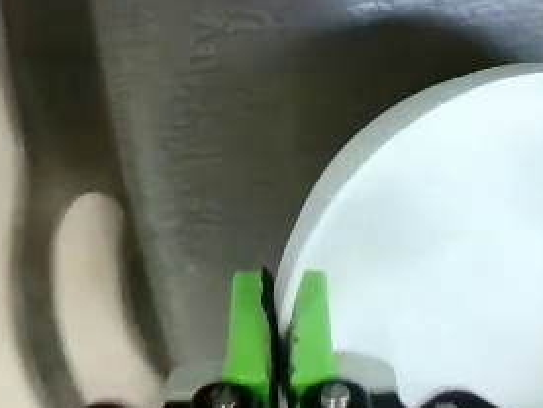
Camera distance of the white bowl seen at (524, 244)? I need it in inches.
around 7.1 inches
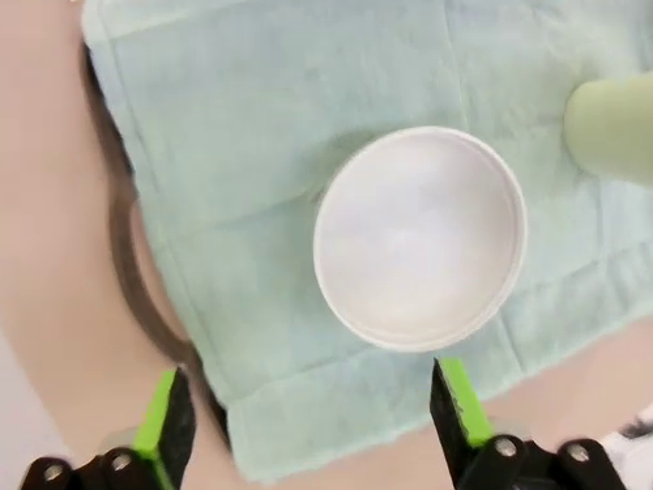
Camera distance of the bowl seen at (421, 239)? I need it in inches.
around 11.0 inches
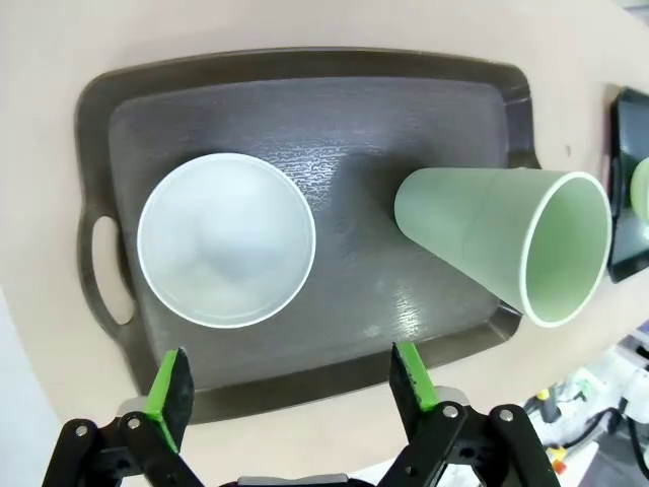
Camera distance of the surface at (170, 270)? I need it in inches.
around 10.4 inches
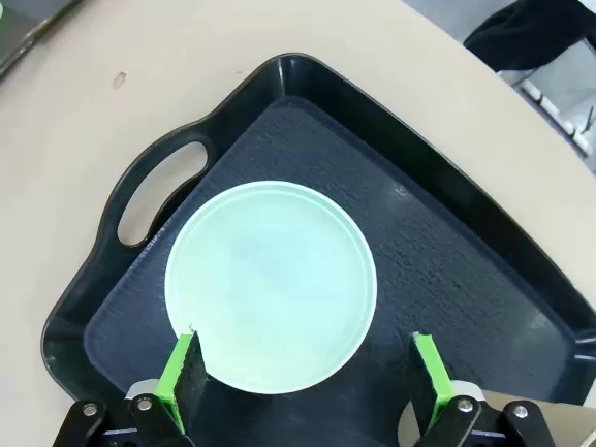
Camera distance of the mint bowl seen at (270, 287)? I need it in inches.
around 7.7 inches
